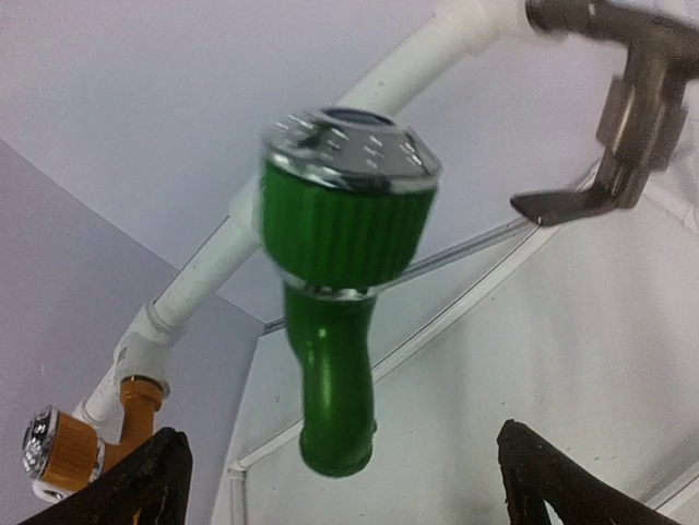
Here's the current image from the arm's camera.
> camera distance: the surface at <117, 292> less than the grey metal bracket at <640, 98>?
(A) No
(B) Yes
A
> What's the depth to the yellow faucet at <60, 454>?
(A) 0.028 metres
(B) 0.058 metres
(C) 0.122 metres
C
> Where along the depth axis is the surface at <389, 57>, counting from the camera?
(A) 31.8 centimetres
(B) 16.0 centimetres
B
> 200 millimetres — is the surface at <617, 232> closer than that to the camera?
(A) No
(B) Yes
A
